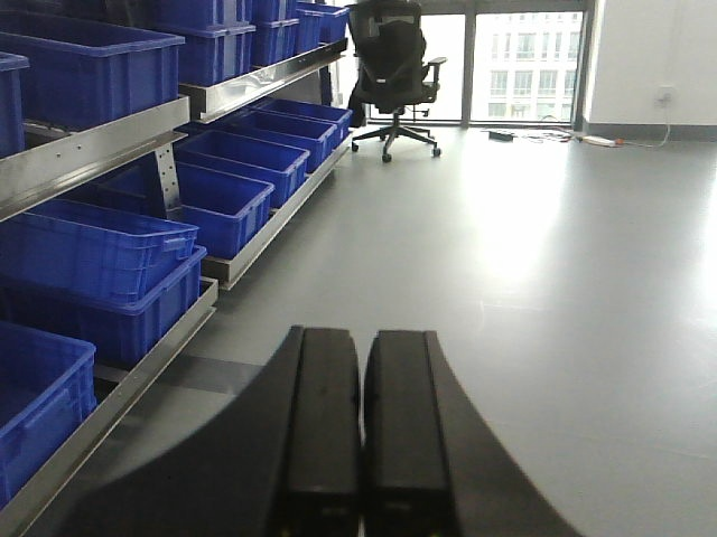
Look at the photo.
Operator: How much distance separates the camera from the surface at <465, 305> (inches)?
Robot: Approx. 74.2 in
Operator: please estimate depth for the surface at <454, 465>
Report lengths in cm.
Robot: Approx. 7.8 cm
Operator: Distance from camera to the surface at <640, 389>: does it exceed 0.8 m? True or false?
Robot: True
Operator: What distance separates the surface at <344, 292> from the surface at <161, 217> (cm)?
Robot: Approx. 69.3 cm
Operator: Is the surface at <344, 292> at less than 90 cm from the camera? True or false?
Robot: False
